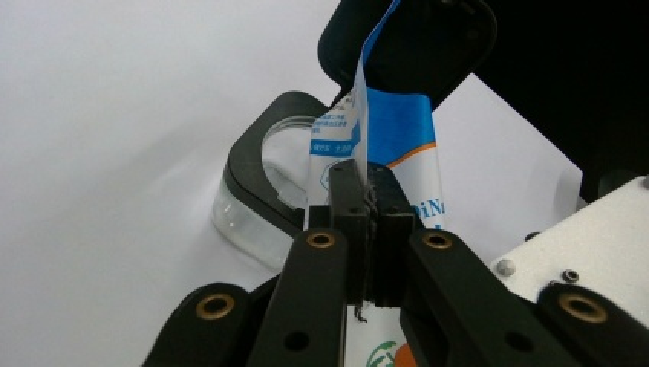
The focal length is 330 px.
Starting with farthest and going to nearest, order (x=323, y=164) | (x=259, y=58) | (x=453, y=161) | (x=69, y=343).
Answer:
(x=453, y=161) > (x=259, y=58) > (x=69, y=343) > (x=323, y=164)

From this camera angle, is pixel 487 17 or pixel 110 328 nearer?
pixel 487 17

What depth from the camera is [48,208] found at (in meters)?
0.19

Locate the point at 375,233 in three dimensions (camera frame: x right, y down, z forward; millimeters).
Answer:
(13, 13, 85)

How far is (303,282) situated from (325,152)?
0.296 ft

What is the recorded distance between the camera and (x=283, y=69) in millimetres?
306

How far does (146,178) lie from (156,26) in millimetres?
139

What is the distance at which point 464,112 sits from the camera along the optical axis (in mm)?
388

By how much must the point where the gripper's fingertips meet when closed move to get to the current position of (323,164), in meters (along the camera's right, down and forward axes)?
(-0.010, -0.010, 0.032)

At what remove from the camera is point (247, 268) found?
21.7 centimetres

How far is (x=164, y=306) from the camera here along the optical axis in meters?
0.19

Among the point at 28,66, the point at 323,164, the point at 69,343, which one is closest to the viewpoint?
the point at 323,164

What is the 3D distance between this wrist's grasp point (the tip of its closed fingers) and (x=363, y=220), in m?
0.03

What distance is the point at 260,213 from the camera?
0.16 m

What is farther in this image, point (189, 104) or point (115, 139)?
point (189, 104)

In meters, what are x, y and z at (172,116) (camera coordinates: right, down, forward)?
(-0.111, -0.049, 0.242)

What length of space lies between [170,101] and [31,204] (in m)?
0.11

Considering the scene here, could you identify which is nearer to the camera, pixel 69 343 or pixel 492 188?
pixel 69 343

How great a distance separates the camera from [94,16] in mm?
253

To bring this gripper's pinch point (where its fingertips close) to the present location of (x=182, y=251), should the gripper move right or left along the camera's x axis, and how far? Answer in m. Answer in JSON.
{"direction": "left", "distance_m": 0.098}

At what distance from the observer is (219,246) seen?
8.50 inches

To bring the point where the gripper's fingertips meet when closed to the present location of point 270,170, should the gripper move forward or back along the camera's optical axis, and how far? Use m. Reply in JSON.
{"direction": "forward", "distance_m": 0.060}

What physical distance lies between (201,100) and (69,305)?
15.9 cm

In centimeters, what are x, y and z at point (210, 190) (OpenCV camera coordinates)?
(-7.9, 0.5, 23.0)

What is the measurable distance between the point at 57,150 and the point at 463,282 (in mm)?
240

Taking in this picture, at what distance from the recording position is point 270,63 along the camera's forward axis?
302 mm

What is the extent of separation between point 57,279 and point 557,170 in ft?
1.65
